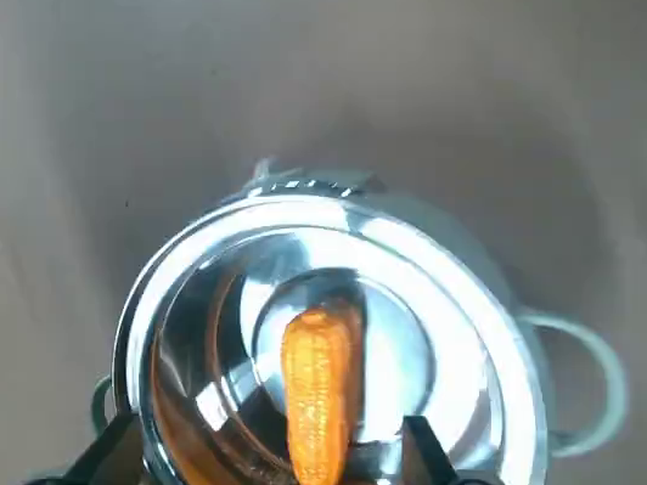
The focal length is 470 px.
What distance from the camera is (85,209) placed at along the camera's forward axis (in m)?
0.43

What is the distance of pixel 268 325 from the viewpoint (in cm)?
33.3

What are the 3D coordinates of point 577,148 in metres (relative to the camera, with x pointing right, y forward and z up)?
(0.167, 0.319, 0.062)

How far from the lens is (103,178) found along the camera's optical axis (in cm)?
42.0

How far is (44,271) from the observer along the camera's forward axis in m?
0.45

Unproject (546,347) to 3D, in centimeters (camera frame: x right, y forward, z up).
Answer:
(15.8, 33.8, -7.5)

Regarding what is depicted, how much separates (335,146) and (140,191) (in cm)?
18.0

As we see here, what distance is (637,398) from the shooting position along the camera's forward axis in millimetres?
327

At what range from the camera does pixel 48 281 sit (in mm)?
451

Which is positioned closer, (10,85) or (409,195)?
(409,195)

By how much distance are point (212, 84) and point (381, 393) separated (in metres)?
0.27

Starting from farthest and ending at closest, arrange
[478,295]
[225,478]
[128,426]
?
[225,478] > [478,295] > [128,426]

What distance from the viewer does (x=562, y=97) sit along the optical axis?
31.8 cm

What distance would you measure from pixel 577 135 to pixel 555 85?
36mm

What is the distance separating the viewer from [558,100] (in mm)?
318

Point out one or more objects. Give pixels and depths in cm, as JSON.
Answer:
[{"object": "corn", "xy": [316, 396], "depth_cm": 29.2}]

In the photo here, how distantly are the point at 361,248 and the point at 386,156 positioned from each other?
0.09 meters

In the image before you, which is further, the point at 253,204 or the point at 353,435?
the point at 353,435
